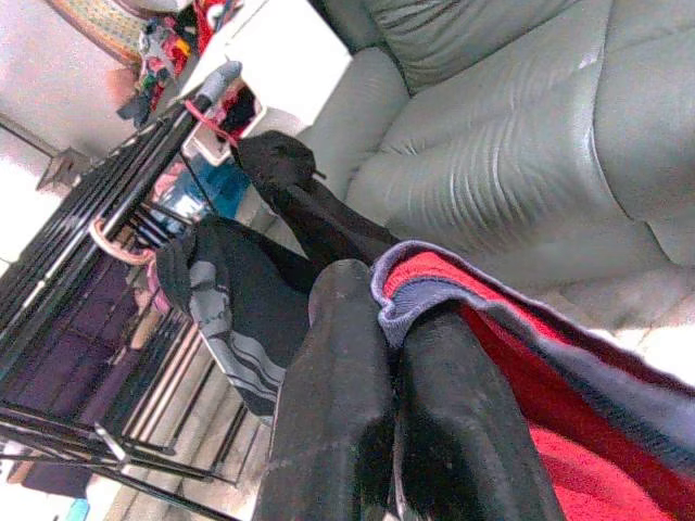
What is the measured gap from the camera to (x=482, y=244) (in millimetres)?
760

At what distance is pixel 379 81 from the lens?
42.22 inches

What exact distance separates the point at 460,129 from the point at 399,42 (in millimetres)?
356

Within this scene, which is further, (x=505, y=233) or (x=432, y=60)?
(x=432, y=60)

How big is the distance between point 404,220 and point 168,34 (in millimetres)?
1235

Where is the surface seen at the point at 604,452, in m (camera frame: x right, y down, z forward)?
(0.046, 0.035, 0.079)

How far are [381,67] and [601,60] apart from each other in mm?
556

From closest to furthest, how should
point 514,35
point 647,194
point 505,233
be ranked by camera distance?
1. point 647,194
2. point 505,233
3. point 514,35

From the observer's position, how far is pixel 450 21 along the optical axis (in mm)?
946

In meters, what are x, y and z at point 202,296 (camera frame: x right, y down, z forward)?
(-0.152, 0.039, 0.445)

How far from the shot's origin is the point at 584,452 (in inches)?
3.17

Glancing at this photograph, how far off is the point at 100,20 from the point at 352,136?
1.307m

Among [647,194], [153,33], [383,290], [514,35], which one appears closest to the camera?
[383,290]

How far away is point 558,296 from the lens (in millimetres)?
931

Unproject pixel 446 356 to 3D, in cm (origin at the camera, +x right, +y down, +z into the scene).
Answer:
(1.3, 1.4, 6.1)

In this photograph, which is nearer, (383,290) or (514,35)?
(383,290)

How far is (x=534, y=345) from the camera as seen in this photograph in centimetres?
7.3

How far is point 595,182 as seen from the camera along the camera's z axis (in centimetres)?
57.8

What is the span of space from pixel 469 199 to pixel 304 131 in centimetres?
48.7

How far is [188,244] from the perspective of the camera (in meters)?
0.489

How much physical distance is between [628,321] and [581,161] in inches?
15.75

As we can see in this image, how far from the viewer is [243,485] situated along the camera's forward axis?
4.561 ft

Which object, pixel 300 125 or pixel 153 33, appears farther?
pixel 153 33
